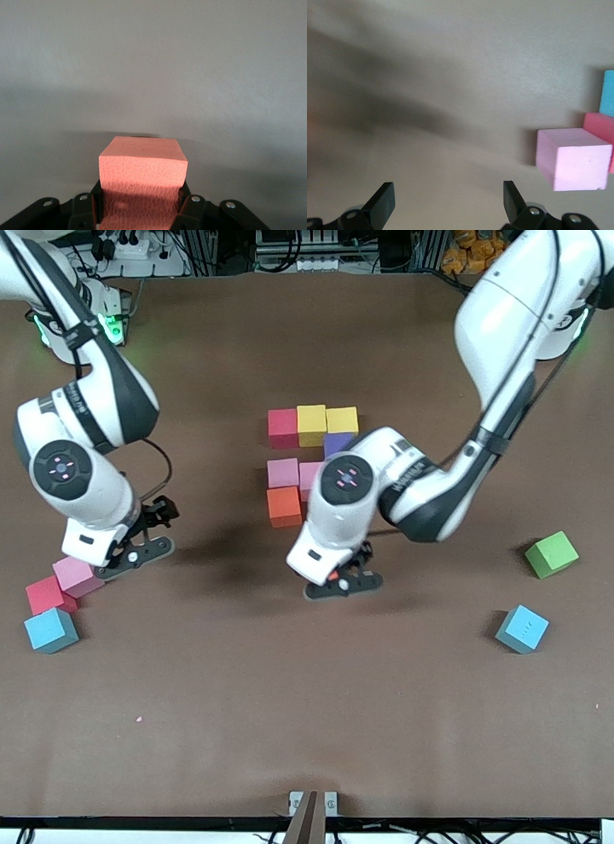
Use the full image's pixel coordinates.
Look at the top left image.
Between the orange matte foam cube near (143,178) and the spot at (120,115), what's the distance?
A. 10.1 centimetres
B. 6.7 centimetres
A. 10.1 centimetres
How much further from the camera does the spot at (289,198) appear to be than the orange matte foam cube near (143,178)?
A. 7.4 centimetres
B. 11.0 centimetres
B. 11.0 centimetres
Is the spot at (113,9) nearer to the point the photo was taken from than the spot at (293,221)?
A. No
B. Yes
B. Yes
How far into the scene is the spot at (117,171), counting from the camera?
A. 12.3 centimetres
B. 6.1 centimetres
A. 12.3 centimetres
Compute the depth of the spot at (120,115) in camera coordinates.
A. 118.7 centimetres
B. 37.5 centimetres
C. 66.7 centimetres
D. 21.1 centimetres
D. 21.1 centimetres
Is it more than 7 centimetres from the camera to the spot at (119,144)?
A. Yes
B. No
A. Yes
